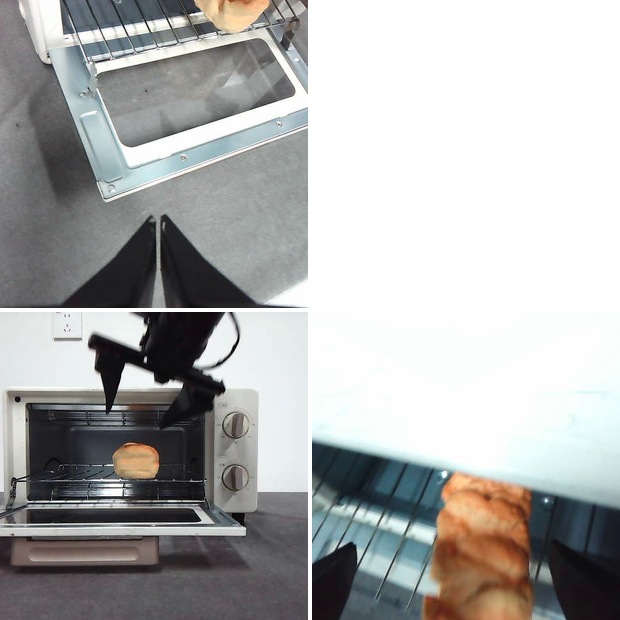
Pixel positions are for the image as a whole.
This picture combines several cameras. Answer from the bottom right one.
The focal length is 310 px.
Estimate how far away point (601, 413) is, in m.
0.08
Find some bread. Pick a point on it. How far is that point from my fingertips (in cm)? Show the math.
Where the fingertips would meet: at (454, 551), depth ≈ 12.3 cm
Bread: at (482, 567), depth ≈ 14.9 cm
Forward = object depth - fingertip depth = 14.9 - 12.3 = 2.6 cm
Right of the fingertips ≈ 1.3 cm
Down from the fingertips ≈ 1.4 cm
Straight-line distance = √(forward² + right² + down²) = √(2.6² + 1.3² + 1.4²) = 3.2 cm
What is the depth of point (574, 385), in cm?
8.7
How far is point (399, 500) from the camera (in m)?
0.30
